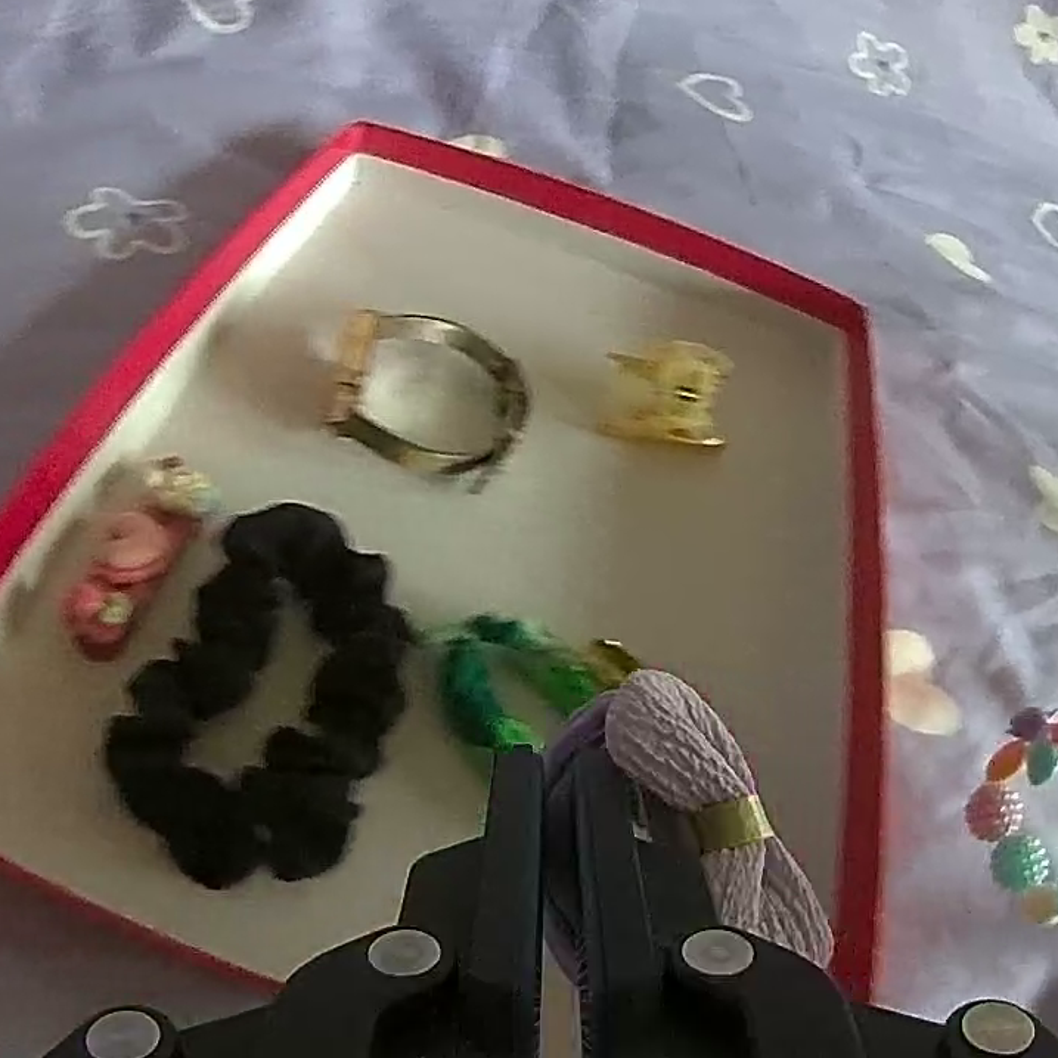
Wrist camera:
### To place the black scrunchie at the heart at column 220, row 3, would a person move it down or up in the picture?
up

### For horizontal centring in the photo, must the heart travel left or right?
right

### The black scrunchie wider than 1 inch? Yes or no?
yes

### Would carrying the heart to the black scrunchie move it farther from the camera or closer to the camera?
closer

